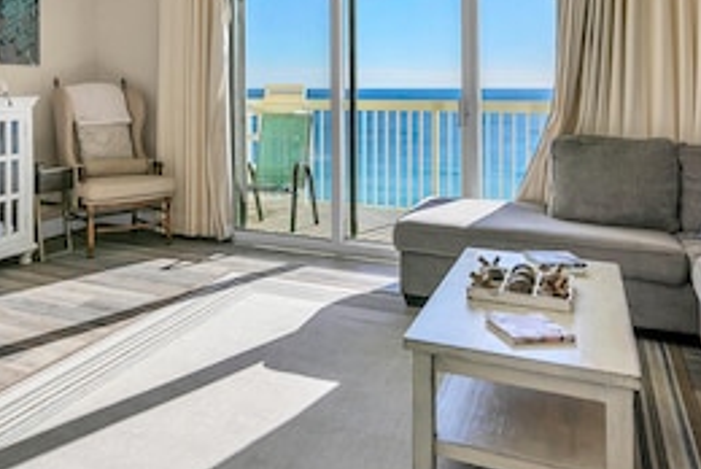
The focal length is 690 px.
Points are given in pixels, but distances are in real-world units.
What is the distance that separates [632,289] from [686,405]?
70 centimetres

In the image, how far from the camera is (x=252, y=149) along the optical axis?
16.5 ft

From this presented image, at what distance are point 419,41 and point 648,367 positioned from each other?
7.67ft

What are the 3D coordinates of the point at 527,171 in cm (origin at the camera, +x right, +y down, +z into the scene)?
(99, -41, 422)

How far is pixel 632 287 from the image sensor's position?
10.9 feet

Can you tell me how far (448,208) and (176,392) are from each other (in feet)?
6.30

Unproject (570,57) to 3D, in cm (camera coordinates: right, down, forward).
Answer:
(118, -101, 396)

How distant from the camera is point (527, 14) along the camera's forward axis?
4.17 meters

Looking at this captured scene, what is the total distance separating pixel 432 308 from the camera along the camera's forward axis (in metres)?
2.24

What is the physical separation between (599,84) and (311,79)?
179 centimetres

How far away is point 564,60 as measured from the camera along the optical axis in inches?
156

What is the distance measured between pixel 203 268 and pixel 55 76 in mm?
1899

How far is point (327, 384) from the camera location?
2688 mm

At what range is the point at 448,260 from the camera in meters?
3.55

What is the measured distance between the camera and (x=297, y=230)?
4.99 m

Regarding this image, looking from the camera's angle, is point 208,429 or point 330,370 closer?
point 208,429

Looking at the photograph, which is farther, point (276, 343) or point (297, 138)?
point (297, 138)

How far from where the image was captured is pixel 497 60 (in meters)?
4.26

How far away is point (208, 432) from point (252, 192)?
2.98 meters

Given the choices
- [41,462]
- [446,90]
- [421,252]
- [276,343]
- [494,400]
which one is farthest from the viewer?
[446,90]

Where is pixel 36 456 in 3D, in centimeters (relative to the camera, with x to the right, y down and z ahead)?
(-95, 65, 205)

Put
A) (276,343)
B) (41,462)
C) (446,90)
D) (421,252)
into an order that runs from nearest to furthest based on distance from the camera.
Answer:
1. (41,462)
2. (276,343)
3. (421,252)
4. (446,90)

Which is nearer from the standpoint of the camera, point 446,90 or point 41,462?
point 41,462
